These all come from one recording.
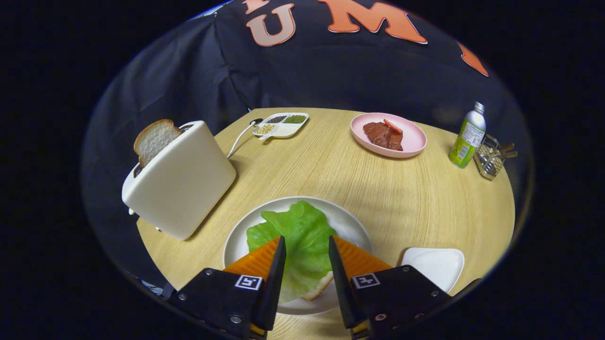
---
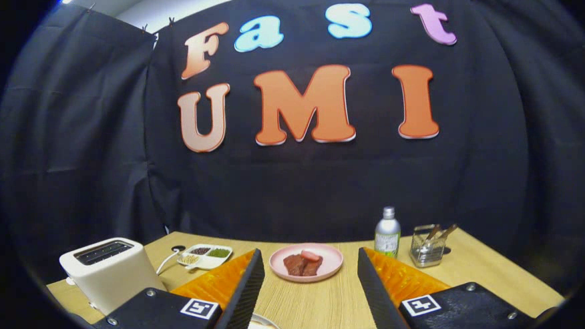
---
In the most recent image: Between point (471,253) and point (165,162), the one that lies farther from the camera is point (165,162).
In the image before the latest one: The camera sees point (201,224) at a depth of 24.8 cm.
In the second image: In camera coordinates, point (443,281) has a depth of 34.3 cm.
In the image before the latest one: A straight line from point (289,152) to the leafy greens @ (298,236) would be 25.1 cm long.
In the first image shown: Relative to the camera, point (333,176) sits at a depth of 29.0 cm.
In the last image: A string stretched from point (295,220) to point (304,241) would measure 10.3 cm.
